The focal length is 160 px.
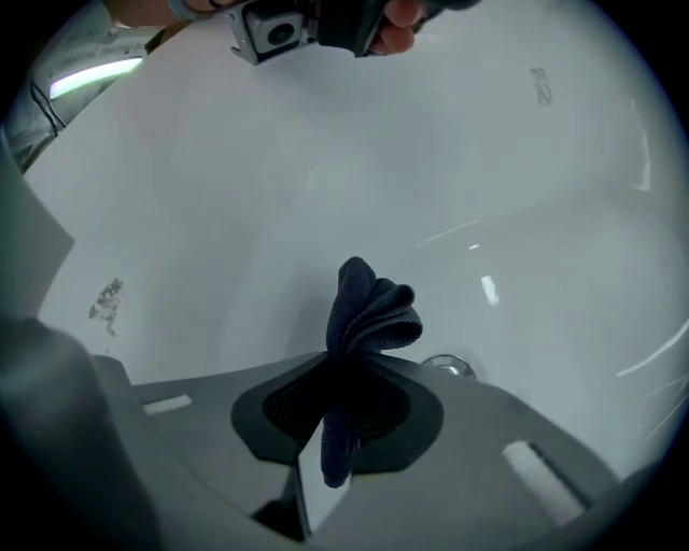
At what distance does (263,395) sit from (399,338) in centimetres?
8.6

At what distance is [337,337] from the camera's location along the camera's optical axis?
0.327 feet

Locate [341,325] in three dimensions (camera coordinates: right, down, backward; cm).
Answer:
(-0.2, 3.4, -10.1)

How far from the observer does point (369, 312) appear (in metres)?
0.100

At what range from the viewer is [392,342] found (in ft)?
0.333

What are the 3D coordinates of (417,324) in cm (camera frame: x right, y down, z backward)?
(4.8, 3.4, -9.8)

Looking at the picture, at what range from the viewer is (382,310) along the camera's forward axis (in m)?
0.100

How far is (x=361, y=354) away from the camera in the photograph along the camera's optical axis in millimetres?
93

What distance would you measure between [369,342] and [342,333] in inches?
0.74

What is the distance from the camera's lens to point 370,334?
0.100 m

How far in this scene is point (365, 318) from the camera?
0.100m

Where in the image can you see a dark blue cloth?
[366, 306]

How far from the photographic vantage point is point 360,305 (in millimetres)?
105
